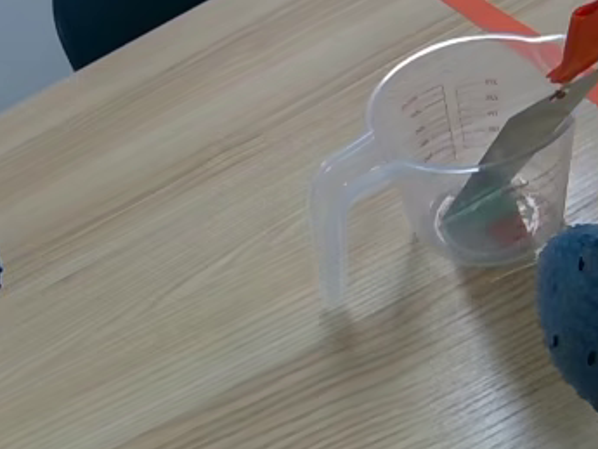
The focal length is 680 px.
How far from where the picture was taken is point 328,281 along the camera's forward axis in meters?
0.35

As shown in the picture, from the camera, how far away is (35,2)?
3.149ft

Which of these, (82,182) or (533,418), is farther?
(82,182)

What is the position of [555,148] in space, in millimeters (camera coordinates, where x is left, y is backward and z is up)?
(-105, -296, 32)

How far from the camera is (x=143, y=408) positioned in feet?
1.17

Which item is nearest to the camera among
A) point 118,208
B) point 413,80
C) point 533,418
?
point 533,418

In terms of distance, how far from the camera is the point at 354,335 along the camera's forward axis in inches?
13.93

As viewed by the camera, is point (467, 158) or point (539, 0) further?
point (539, 0)

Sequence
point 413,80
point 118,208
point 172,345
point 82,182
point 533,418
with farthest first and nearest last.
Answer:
point 82,182 > point 118,208 > point 172,345 > point 413,80 > point 533,418

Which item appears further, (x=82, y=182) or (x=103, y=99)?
(x=103, y=99)

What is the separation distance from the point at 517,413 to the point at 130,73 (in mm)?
428

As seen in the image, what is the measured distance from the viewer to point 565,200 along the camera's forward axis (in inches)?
13.82

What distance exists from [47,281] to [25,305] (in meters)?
0.02

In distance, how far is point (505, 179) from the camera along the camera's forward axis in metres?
0.30

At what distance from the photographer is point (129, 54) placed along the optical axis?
24.05 inches

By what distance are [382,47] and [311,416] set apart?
289mm

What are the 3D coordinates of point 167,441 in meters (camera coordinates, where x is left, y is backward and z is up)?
(0.067, -0.340, -0.110)

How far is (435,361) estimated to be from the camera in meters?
0.33

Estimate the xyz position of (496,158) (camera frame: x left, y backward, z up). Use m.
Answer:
(-0.078, -0.285, 0.026)

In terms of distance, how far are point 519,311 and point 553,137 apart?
91 millimetres

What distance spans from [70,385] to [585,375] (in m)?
0.33

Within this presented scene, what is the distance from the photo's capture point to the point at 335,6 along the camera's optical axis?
0.56 m

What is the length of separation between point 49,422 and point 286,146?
0.759 ft
